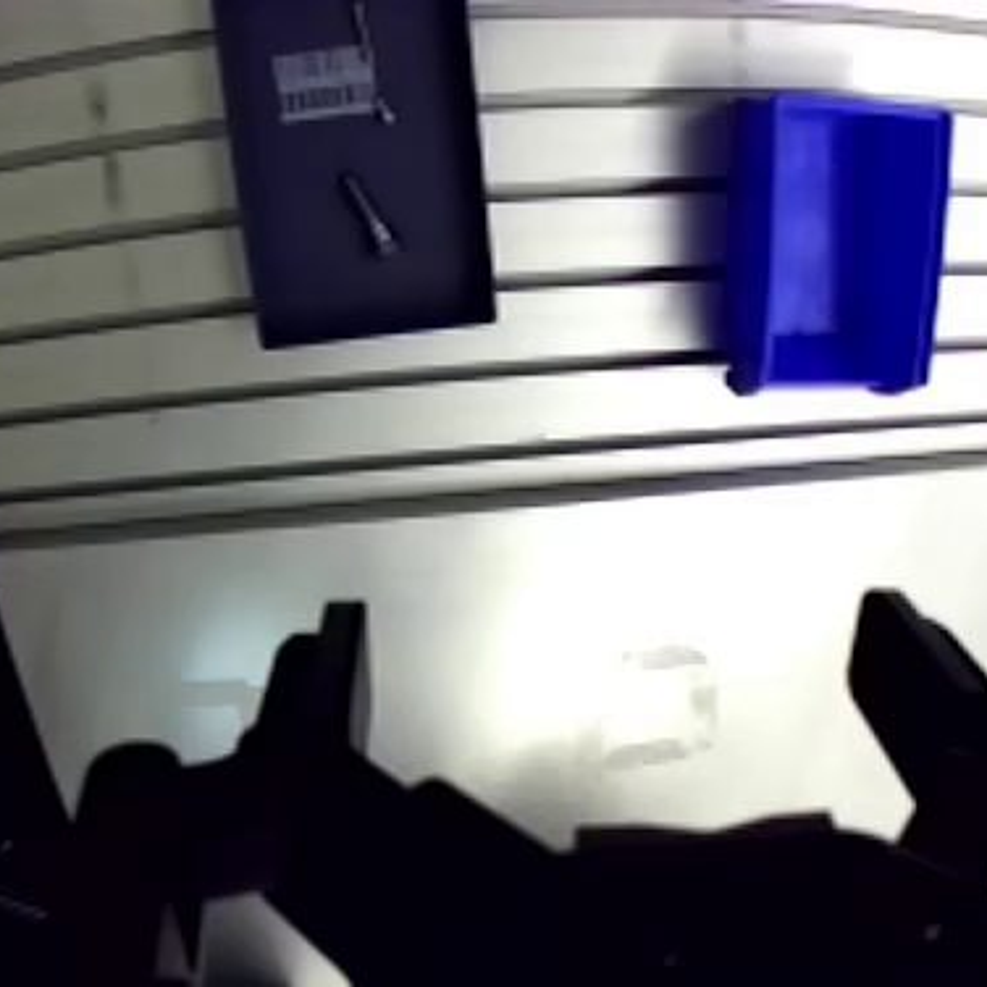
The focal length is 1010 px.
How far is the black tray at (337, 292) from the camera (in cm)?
52.6
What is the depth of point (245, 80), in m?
0.482
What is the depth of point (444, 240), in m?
0.525
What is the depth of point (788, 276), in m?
0.544
